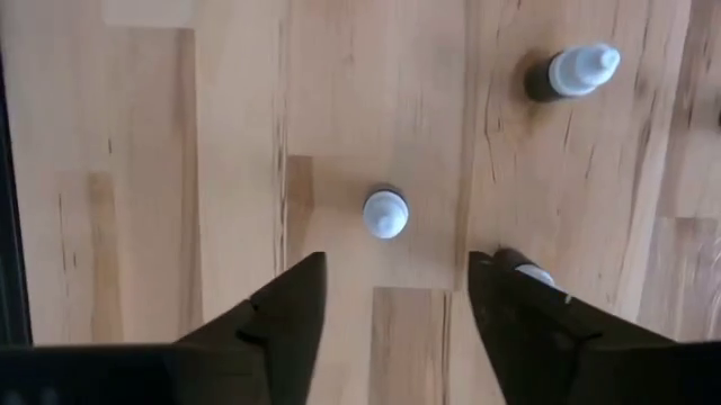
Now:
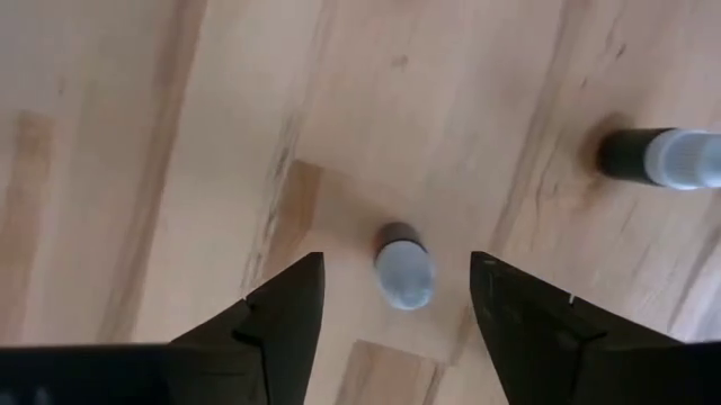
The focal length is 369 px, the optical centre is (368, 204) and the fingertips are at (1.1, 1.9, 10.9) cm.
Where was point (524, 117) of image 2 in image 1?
[457, 74]
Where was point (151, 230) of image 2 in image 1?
[197, 240]
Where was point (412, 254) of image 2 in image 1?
[391, 202]
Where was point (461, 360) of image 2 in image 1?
[463, 284]
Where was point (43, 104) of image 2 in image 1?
[97, 161]
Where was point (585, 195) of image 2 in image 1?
[525, 122]
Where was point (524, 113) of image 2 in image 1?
[457, 71]
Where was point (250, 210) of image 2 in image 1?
[265, 205]
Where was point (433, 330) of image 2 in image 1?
[434, 264]
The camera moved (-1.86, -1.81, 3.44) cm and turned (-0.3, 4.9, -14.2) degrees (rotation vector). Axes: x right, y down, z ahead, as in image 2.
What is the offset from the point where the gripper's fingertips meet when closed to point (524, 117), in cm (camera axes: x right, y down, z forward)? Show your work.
Same point in image 1: (457, 74)
Lens distortion: small
Corrected for the turn = (457, 74) rotated by (0.3, -4.9, 14.2) degrees = (453, 96)
Disparity in x = 453 - 524 = -71 px
Pixels from centre = 453 - 368 = 85 px
Depth = (focal length · move right - pixels from centre · move ahead) / disparity = (369 · (-1.86) - 85 · 3.44) / (-71) = (-686.34 - 292.4) / (-71) = -978.74 / (-71) = 13.8 cm
Right of the camera = (x - centre x) · depth / focal length = (524 - 368) · 13.8 / 369 = 5.8 cm
Down from the camera = (y - centre y) · depth / focal length = (117 - 204) · 13.8 / 369 = -3.3 cm
From the fingertips = (right, down, depth) - fingertips = (5.8, -3.3, 13.8) - (1.1, 1.9, 10.9) = (4.7, -5.2, 2.9) cm
Is that point where the fingertips would close? no
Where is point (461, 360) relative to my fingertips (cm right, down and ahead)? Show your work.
Same point in image 1: (463, 284)
Lens distortion: small
Corrected for the turn = (463, 284) rotated by (0.3, -4.9, 14.2) degrees = (408, 297)
Disparity in y = 297 - 360 = -63 px
Pixels from centre = 297 - 204 = 93 px
Depth = (focal length · move down - pixels from centre · move ahead) / disparity = (369 · (-1.81) - 93 · 3.44) / (-63) = (-667.89 - 319.92) / (-63) = -987.81 / (-63) = 15.7 cm
Right of the camera = (x - centre x) · depth / focal length = (461 - 368) · 15.7 / 369 = 4.0 cm
Down from the camera = (y - centre y) · depth / focal length = (360 - 204) · 15.7 / 369 = 6.6 cm
From the fingertips = (right, down, depth) - fingertips = (4.0, 6.6, 15.7) - (1.1, 1.9, 10.9) = (2.9, 4.7, 4.8) cm
Is that point where the fingertips would close? no
